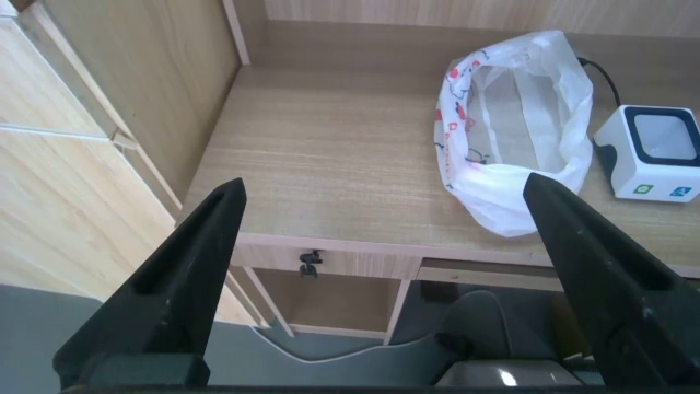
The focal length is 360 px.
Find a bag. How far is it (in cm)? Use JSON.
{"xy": [514, 120], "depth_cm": 53.6}
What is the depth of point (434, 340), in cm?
103.8
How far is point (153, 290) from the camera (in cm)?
8.4
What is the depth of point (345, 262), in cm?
50.3
